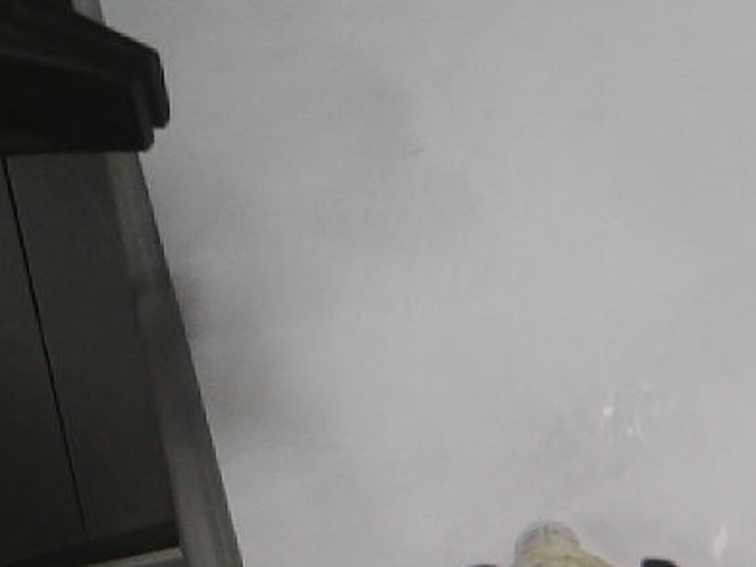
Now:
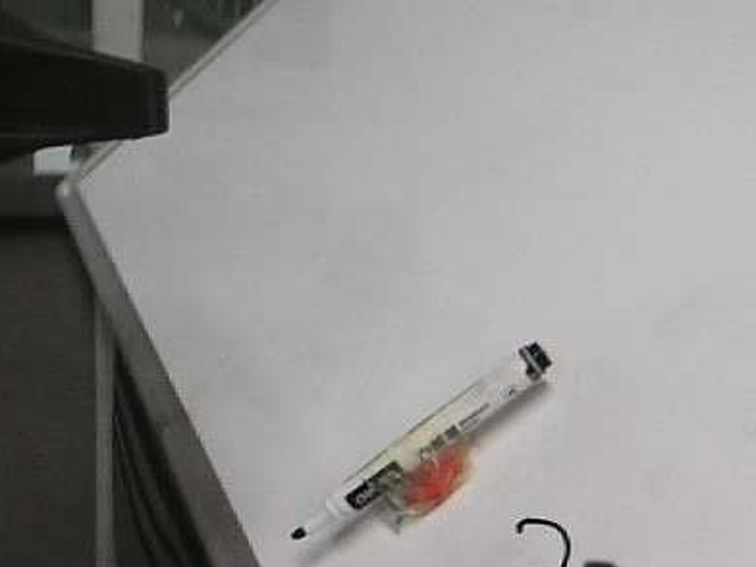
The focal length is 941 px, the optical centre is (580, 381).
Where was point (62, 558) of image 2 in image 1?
[121, 363]
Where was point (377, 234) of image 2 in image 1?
[417, 45]
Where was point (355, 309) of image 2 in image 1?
[380, 159]
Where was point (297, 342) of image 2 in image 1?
[306, 197]
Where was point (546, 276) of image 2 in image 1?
[645, 143]
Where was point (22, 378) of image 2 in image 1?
[58, 171]
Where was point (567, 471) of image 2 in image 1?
[647, 480]
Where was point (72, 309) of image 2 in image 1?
hidden
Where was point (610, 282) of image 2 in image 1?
[742, 167]
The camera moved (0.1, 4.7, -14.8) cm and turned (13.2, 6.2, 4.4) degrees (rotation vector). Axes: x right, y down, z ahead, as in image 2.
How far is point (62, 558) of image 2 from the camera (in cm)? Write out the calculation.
Match in image 1: (121, 363)
Lens distortion: small
Without the rotation = (121, 363) rotated by (-13.2, -6.2, -4.4) degrees = (-20, 632)
Disparity in x = -20 - 62 = -82 px
Pixels from centre = -20 - 580 = -600 px
Depth = (focal length × move right - pixels from centre × move ahead) / disparity = (941 × 0.1 - (-600) × (-14.8)) / (-82) = (94.1 - 8880) / (-82) = -8785.9 / (-82) = 107.1 cm
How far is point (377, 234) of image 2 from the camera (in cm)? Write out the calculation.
Match in image 1: (417, 45)
Lens distortion: small
Without the rotation = (417, 45) rotated by (-13.2, -6.2, -4.4) degrees = (304, 286)
Disparity in x = 304 - 377 = -73 px
Pixels from centre = 304 - 580 = -276 px
Depth = (focal length × move right - pixels from centre × move ahead) / disparity = (941 × 0.1 - (-276) × (-14.8)) / (-73) = (94.1 - 4084.8) / (-73) = -3990.7 / (-73) = 54.7 cm
